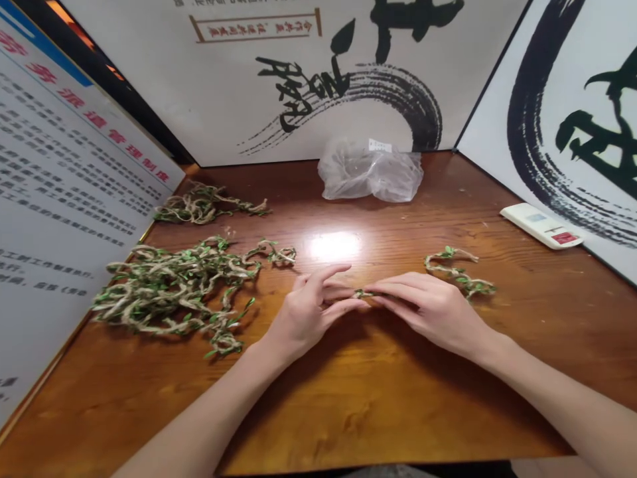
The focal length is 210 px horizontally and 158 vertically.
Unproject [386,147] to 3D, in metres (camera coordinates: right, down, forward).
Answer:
(0.133, -0.234, 0.388)

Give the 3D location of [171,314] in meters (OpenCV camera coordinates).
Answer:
(-0.201, 0.139, 0.317)

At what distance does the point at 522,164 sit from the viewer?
359mm

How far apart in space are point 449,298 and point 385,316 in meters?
0.109

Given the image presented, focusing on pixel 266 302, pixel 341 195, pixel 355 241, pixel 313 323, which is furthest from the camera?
pixel 341 195

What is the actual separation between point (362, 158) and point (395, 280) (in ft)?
1.073

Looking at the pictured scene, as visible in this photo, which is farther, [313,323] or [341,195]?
[341,195]

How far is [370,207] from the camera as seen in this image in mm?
415

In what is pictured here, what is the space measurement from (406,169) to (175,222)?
49.2cm

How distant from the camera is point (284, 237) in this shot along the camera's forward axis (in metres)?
0.388

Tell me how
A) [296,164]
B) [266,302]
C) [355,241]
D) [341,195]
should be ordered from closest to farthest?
[266,302] → [355,241] → [341,195] → [296,164]

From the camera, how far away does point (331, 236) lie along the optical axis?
374 millimetres

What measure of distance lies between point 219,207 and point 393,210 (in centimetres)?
36.2

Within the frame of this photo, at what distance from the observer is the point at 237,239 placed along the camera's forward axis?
403 millimetres

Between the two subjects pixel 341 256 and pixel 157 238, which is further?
pixel 157 238

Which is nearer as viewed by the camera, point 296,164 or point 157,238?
point 157,238

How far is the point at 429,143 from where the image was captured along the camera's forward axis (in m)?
0.518

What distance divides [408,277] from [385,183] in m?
0.254

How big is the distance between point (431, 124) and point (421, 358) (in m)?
0.625

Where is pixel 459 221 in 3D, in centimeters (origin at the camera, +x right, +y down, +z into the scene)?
(26.4, -4.4, 36.0)

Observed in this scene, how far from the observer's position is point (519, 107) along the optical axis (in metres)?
0.339

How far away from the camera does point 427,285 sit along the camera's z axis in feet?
0.687

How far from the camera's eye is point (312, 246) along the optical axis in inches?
14.33
